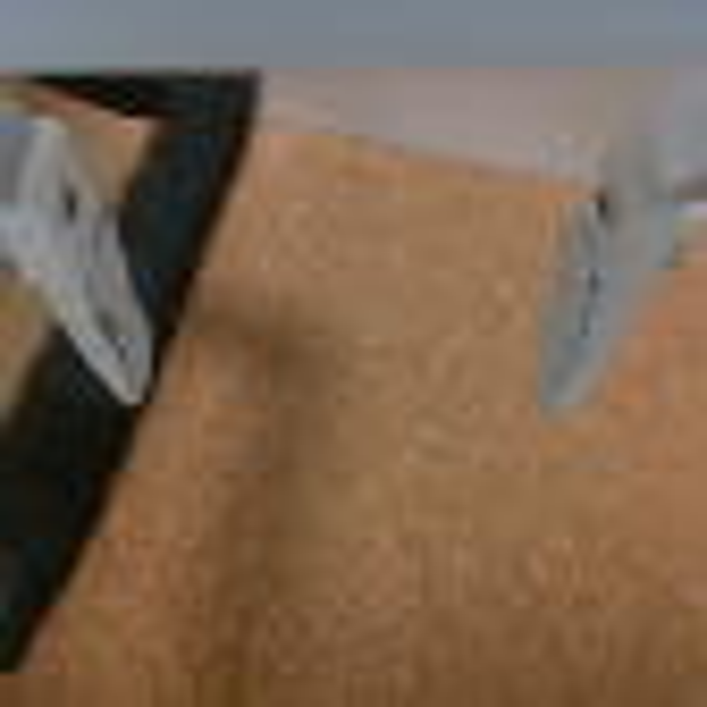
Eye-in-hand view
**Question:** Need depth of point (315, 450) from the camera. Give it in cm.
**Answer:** 40.2 centimeters

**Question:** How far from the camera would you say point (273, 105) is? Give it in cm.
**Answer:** 52.1 centimeters

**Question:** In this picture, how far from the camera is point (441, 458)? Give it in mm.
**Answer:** 409 millimeters

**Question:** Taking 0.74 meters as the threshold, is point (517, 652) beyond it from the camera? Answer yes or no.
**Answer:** no

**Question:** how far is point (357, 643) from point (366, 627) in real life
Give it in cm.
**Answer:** 0.8 centimeters

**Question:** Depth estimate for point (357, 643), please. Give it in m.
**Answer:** 0.353 meters

